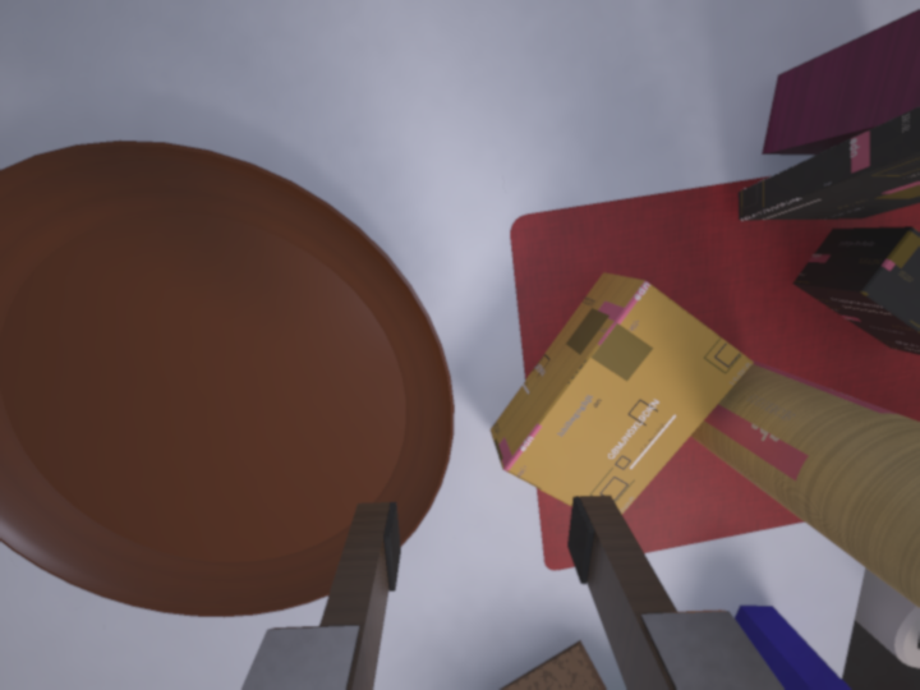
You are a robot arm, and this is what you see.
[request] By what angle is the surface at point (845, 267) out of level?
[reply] 90 deg
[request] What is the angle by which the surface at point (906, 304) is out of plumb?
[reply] 90 deg
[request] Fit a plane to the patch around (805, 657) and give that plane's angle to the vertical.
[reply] 0 deg
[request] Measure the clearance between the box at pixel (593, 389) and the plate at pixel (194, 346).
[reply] 2 centimeters
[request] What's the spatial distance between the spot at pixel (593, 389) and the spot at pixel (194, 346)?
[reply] 19 centimeters
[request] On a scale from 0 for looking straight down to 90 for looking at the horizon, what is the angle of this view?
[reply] 17 deg
